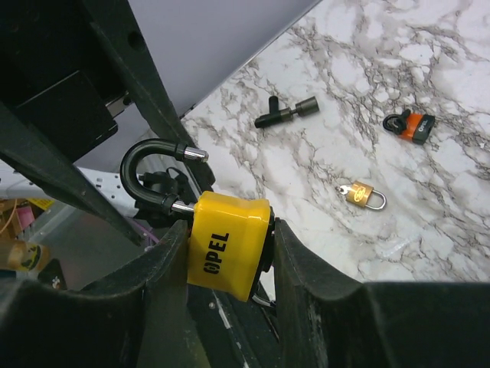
what length is the brass padlock at 357,193
Measure in inches. Number only.
3.0
How wide is the brass padlock at 357,193, so I know how far to open the claw (inches)? Number only.
1.4
For this image, determine the depth of the brass padlock at 357,193. Measure in inches. Number only.
18.8
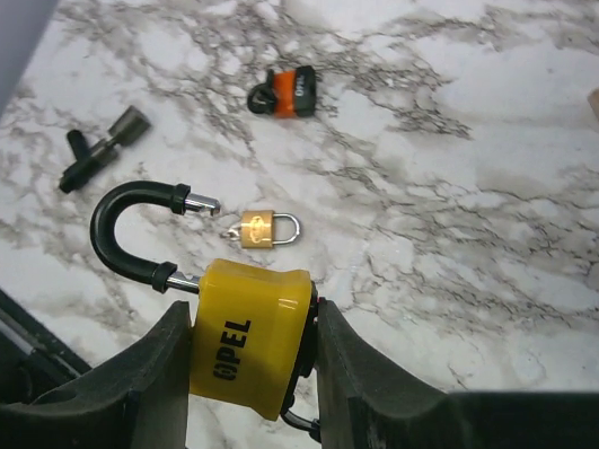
For this image, determine the depth of the brass padlock at 255,231. Measure in inches. Number only.
16.5
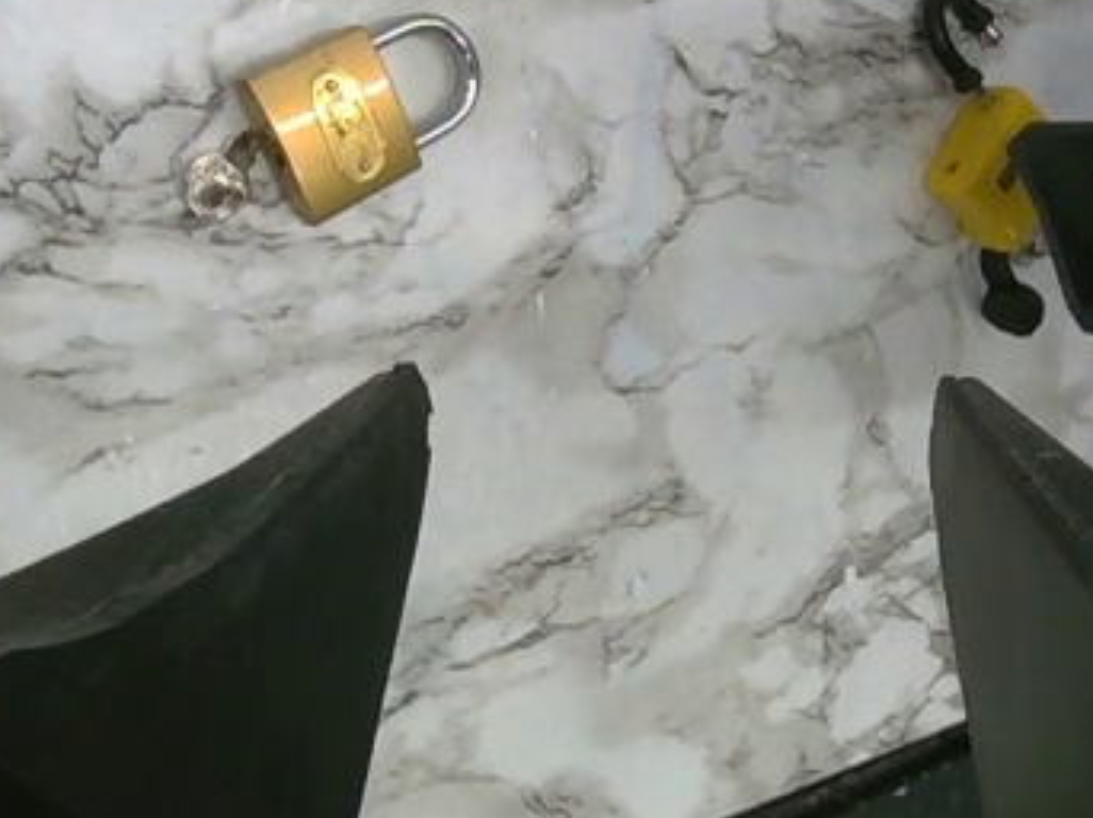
For this image, determine the depth of the padlock at 337,135. Measure in inches. Number only.
11.1
